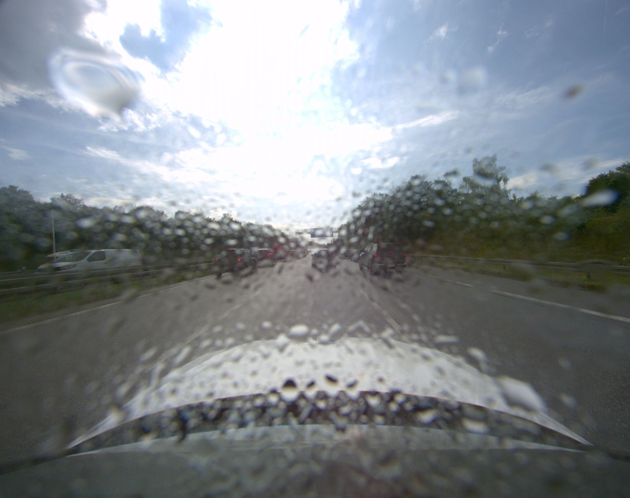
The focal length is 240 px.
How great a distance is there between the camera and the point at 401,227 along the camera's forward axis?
131 ft

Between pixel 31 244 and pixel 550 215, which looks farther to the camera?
pixel 31 244

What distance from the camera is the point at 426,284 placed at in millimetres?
9574

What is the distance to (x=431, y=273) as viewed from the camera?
540 inches

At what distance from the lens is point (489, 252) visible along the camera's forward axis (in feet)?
72.3

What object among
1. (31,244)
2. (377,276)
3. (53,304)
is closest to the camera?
(53,304)

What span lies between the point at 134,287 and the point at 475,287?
41.8ft

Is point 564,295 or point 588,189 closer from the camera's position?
point 564,295

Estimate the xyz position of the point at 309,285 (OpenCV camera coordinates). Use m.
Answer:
(-0.41, 1.56, 9.82)

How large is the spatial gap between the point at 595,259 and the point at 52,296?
24528 mm

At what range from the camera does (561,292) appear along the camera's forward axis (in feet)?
24.0

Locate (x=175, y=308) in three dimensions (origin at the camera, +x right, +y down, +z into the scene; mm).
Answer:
(-3811, 1596, 6227)

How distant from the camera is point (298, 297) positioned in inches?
290

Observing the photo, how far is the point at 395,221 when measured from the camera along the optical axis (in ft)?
130

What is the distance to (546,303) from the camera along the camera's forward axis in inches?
238

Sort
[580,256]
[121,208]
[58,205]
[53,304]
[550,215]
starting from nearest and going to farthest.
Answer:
[53,304], [580,256], [550,215], [58,205], [121,208]

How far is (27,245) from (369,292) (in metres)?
91.6

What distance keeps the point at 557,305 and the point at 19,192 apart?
82268 millimetres

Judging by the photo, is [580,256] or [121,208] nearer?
[580,256]

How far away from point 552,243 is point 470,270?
8436 mm

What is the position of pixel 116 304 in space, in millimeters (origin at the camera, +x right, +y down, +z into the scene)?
(-5917, 1644, 6871)

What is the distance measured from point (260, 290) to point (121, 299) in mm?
4736

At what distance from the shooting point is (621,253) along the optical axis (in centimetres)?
1289
